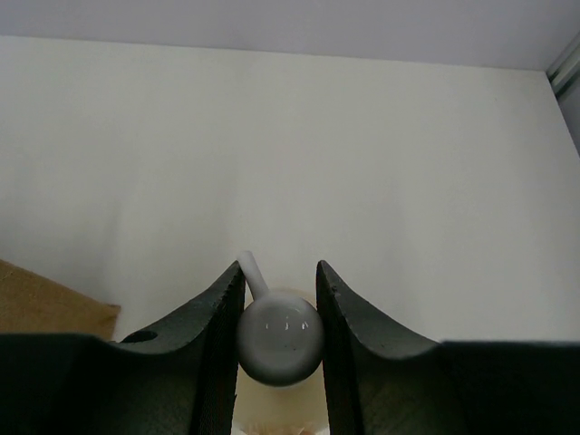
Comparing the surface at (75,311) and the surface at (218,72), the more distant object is the surface at (218,72).
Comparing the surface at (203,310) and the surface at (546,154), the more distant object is the surface at (546,154).
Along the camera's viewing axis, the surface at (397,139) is 39.9 centimetres out.
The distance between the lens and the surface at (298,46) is 44.3 centimetres.
